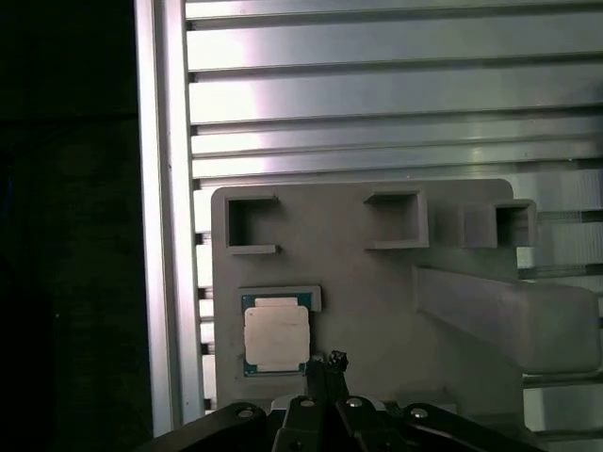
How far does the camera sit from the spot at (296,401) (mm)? Approximately 112 millimeters.
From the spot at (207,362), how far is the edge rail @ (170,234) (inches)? About 3.8 inches apart.
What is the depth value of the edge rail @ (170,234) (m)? Depth: 0.274 meters.
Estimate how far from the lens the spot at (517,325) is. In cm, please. Approximately 12.9 centimeters.
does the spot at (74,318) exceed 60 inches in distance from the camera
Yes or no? No
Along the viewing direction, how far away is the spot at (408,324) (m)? 0.264 meters from the camera.
